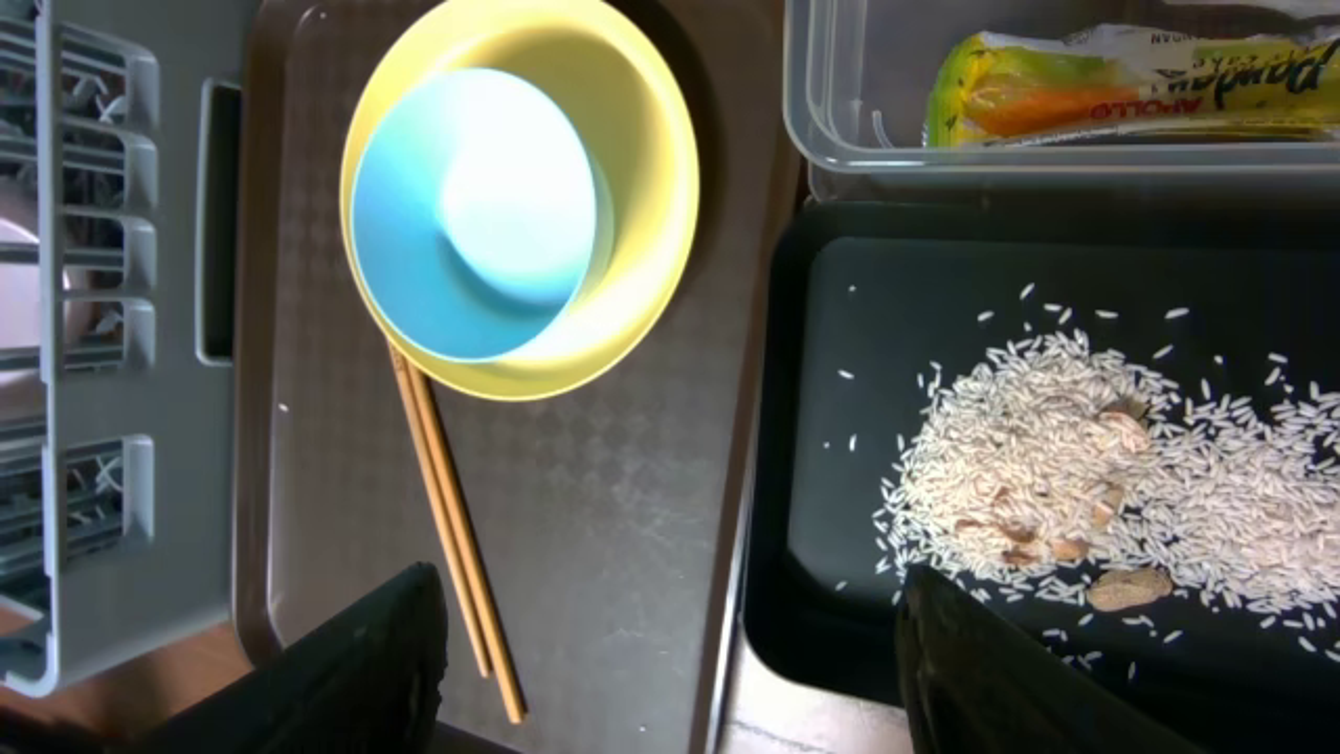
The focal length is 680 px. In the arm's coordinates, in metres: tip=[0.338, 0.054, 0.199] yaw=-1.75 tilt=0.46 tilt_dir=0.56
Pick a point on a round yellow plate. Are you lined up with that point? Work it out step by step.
Round yellow plate: pixel (566, 42)
Spot straight below the gripper: (820, 415)
Offset right in the image ≈ -0.114 m
Offset up in the image ≈ 0.163 m
Image right, in the arm's axes = (cos(yaw), sin(yaw)) = (cos(-1.75), sin(-1.75)) = (-0.178, -0.984)
Image up, in the arm's axes = (-sin(yaw), cos(yaw)) = (0.984, -0.178)
Move = offset right × image right + offset up × image up = -0.114 × (-0.178, -0.984) + 0.163 × (0.984, -0.178) = (0.181, 0.083) m
New position = tip + move = (0.338, 0.054) + (0.181, 0.083) = (0.519, 0.137) m
Length of the move = √(0.181² + 0.083²) = 0.199 m
Lined up (within 0.02 m)? 0.199 ≥ 0.02, so no
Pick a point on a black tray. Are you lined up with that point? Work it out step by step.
Black tray: pixel (936, 262)
Spot straight below the gripper: (820, 415)
Offset right in the image ≈ 0.044 m
Offset up in the image ≈ 0.065 m
Image right, in the arm's axes = (cos(yaw), sin(yaw)) = (cos(-1.75), sin(-1.75)) = (-0.178, -0.984)
Image up, in the arm's axes = (-sin(yaw), cos(yaw)) = (0.984, -0.178)
Move = offset right × image right + offset up × image up = 0.044 × (-0.178, -0.984) + 0.065 × (0.984, -0.178) = (0.056, -0.055) m
New position = tip + move = (0.338, 0.054) + (0.056, -0.055) = (0.394, -0.001) m
Length of the move = √(0.056² + (-0.055)²) = 0.078 m
Lined up (within 0.02 m)? 0.078 ≥ 0.02, so no
